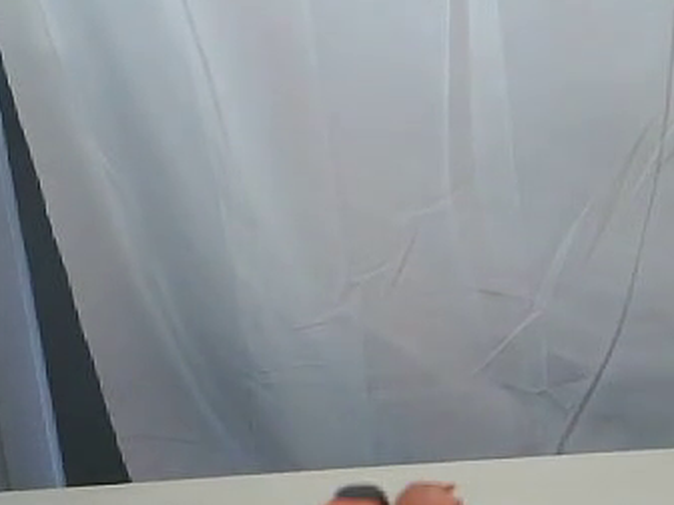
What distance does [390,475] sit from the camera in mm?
699

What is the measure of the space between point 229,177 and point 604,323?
0.34 metres

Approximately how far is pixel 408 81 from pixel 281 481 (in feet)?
1.06

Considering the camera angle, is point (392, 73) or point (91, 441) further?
point (91, 441)

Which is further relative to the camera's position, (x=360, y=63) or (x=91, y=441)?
(x=91, y=441)

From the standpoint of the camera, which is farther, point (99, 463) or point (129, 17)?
point (99, 463)

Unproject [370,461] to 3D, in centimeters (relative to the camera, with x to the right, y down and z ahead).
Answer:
(3.0, 18.9, 88.2)

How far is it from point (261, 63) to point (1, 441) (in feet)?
1.61

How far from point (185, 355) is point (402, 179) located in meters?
0.24

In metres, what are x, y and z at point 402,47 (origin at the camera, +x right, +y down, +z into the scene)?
(0.051, -0.160, 0.775)

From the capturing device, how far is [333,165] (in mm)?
805

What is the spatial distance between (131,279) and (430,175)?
10.52 inches

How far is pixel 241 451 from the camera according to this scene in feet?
2.92

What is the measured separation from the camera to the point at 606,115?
0.79 metres

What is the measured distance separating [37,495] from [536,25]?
1.670 feet

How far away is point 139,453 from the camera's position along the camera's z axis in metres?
0.90

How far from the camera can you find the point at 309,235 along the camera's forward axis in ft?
2.70

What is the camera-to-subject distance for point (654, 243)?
813mm

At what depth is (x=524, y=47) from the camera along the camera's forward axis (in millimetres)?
772

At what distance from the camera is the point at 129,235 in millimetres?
833

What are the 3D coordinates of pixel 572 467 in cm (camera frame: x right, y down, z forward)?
(16.8, 15.3, 69.0)
